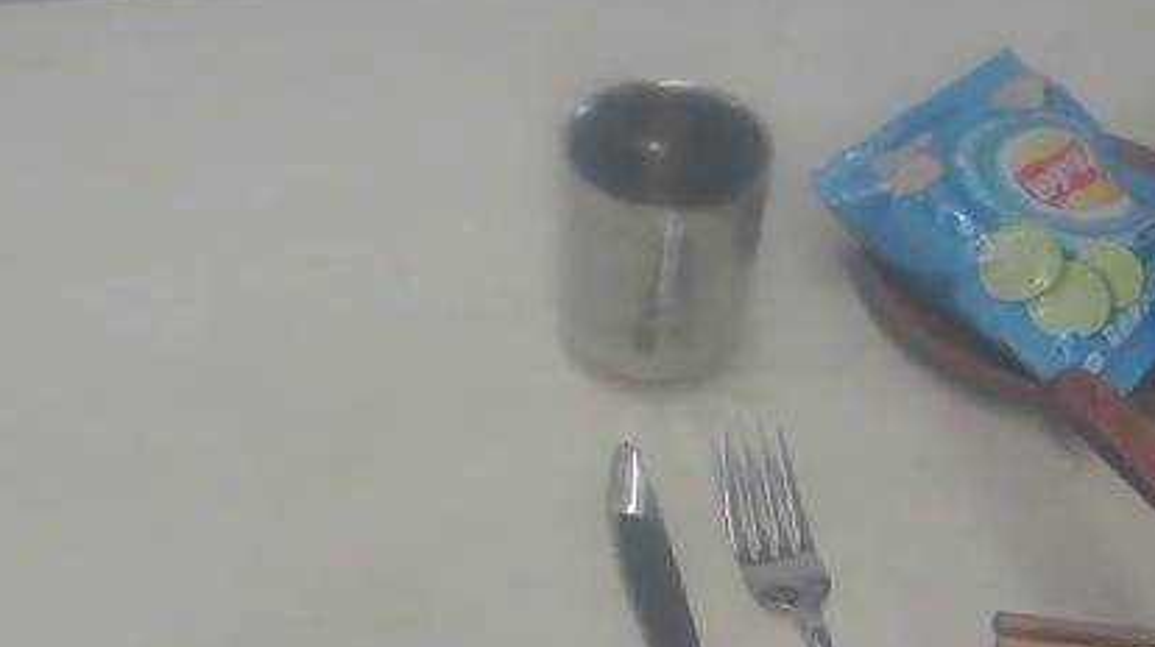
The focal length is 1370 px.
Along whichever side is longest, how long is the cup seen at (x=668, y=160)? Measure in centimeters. 9.7 centimeters
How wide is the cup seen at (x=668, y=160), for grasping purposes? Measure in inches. 2.4 inches
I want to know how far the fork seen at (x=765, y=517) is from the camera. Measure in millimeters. 437 millimeters
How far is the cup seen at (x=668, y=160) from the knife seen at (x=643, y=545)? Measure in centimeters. 12.9 centimeters
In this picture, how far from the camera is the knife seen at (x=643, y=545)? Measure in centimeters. 42.9 centimeters
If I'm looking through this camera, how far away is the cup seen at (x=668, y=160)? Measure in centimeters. 45.4 centimeters
